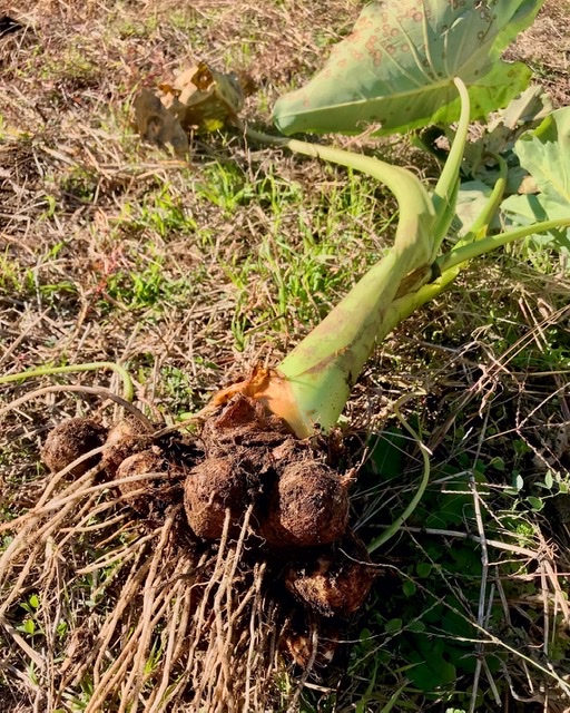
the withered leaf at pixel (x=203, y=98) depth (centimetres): 138.0
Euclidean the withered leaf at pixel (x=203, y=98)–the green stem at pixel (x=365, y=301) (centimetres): 50.0
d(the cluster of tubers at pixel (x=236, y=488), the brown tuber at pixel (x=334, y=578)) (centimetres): 10.9
